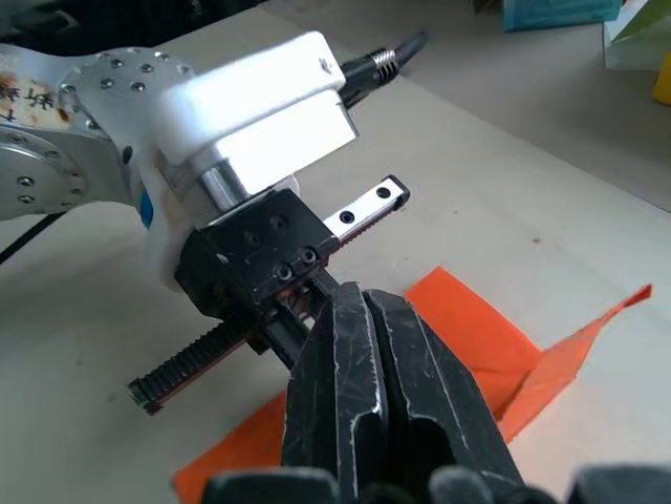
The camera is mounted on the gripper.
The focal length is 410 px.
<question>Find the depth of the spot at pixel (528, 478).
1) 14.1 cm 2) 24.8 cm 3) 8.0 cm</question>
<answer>1</answer>
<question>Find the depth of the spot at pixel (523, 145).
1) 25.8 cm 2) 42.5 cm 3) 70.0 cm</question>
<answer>1</answer>
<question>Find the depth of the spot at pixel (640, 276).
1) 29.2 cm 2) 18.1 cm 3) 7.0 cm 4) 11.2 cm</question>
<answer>2</answer>
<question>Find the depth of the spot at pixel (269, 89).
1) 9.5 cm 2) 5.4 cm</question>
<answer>1</answer>
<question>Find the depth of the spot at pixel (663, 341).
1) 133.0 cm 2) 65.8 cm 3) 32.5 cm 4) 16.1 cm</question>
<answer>4</answer>
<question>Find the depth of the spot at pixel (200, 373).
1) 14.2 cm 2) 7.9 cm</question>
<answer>1</answer>
